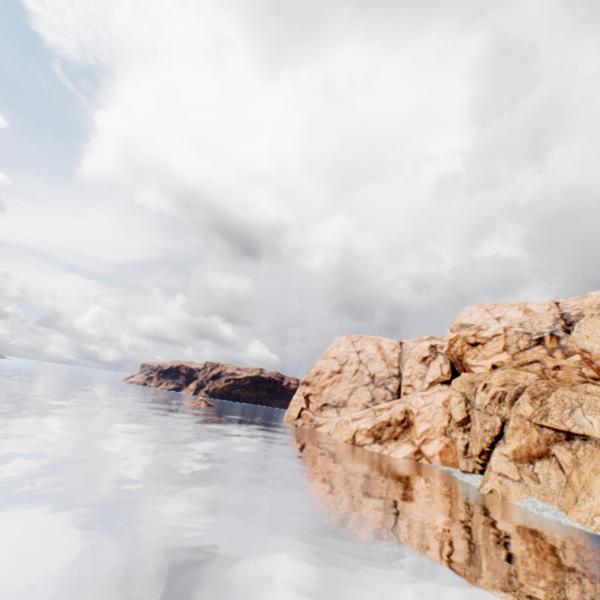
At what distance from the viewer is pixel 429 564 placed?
51.2 ft

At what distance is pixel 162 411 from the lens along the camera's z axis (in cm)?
6181

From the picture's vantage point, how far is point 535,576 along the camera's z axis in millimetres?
16156

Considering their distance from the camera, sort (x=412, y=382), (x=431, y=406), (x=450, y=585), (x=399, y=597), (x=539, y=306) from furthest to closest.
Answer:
(x=539, y=306)
(x=412, y=382)
(x=431, y=406)
(x=450, y=585)
(x=399, y=597)

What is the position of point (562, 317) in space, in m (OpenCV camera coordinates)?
(48.84, 3.22, 55.72)

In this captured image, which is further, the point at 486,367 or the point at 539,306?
the point at 539,306

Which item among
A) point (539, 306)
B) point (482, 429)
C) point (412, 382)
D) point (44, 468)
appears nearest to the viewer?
point (44, 468)

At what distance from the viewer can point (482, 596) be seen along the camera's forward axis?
1354 centimetres

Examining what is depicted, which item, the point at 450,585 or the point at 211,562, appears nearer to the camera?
the point at 211,562

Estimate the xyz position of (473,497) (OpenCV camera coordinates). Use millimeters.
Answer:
(17708, 20094, 30547)

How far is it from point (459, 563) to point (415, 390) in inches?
2009

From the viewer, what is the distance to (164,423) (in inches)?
1866

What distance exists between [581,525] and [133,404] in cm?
7266

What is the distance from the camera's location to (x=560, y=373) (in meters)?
44.2

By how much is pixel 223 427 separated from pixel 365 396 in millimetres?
40296

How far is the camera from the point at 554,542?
2148cm

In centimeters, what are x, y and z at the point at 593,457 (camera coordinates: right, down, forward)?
(2965, 1584, 3027)

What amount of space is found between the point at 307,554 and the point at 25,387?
3202 inches

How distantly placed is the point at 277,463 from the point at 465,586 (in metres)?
21.3

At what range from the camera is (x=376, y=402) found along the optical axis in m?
76.8

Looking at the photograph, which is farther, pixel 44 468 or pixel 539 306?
pixel 539 306

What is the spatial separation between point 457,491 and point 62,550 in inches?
1355

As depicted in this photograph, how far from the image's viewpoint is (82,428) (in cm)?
3494
